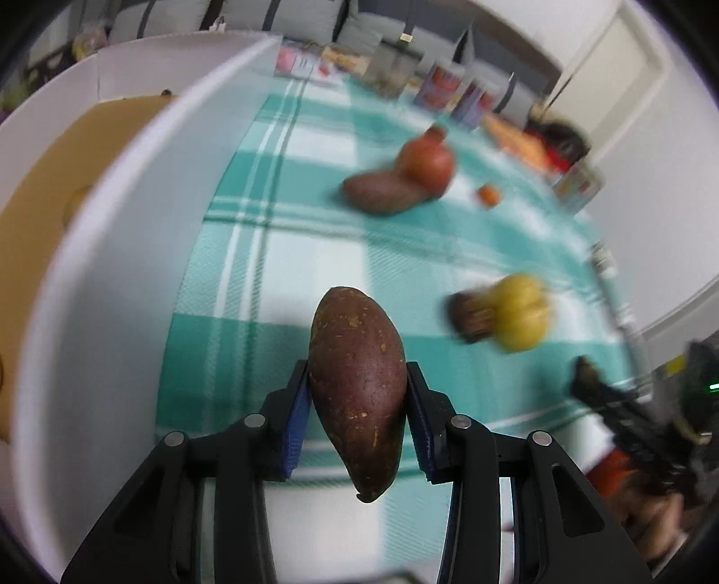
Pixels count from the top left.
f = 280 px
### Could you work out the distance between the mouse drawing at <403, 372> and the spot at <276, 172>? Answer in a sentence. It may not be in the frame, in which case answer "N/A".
N/A

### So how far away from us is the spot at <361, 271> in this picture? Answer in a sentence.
The estimated depth of the spot at <361, 271> from the camera is 0.21m.

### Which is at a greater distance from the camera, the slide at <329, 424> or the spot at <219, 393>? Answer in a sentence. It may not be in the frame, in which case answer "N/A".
N/A

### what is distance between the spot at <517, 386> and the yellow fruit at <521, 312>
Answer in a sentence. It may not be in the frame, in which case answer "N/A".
The segment joining the spot at <517, 386> and the yellow fruit at <521, 312> has a length of 0.07m.

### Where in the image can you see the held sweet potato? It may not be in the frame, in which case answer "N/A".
<357, 391>

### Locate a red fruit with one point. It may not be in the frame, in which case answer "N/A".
<427, 164>

